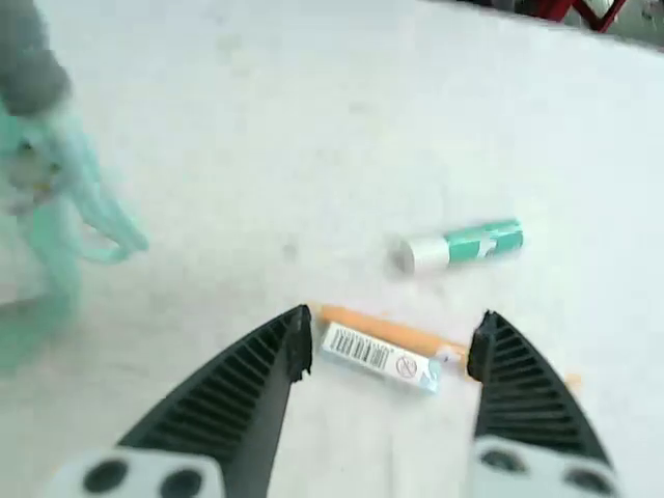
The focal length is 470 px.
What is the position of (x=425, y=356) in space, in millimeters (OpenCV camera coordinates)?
(50, 65, 286)

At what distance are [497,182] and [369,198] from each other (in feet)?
0.339

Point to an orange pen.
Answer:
(354, 322)

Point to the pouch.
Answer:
(51, 209)

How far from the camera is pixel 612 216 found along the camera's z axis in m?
0.358

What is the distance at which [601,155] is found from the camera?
387mm

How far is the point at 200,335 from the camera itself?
26.7 centimetres

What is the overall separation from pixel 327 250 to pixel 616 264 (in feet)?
0.686

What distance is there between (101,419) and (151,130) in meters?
0.195

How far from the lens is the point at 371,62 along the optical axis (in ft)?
1.309

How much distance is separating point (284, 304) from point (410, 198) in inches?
4.80

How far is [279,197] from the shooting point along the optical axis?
1.052ft

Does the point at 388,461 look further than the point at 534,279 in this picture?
No

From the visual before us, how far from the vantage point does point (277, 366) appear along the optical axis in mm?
112

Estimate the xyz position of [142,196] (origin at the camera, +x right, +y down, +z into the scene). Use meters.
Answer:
(-0.131, -0.034, 0.305)

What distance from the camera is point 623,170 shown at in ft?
1.256

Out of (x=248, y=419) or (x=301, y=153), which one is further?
(x=301, y=153)

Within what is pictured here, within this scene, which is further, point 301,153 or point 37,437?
point 301,153

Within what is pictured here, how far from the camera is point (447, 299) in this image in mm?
303
